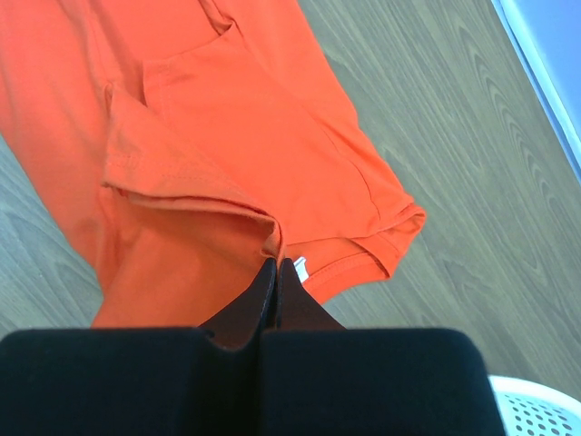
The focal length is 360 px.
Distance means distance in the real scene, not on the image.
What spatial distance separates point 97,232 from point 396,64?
1.026 feet

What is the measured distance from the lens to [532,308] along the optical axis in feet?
1.42

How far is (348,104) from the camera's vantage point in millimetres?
323

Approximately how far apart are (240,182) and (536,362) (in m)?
0.42

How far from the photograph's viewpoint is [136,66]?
265mm

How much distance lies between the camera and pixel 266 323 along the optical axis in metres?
0.08

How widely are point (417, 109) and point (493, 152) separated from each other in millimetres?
117

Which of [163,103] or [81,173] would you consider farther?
[163,103]

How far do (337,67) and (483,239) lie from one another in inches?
9.80

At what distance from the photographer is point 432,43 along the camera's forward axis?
0.38m

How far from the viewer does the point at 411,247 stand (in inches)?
14.37

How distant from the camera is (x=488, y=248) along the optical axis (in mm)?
406

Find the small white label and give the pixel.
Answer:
[300,268]

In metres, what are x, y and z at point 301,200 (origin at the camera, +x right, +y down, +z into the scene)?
(0.008, -0.017, 0.305)

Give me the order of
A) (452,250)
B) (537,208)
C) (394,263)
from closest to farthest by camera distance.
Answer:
1. (394,263)
2. (452,250)
3. (537,208)

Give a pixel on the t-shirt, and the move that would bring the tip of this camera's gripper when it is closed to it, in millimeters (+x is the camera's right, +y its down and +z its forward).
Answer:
[218,136], offset (-53, -85, 133)

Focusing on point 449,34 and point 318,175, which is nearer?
point 318,175

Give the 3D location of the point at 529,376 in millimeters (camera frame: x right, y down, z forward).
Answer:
(288, 189, 430)

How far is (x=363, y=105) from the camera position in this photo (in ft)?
1.13
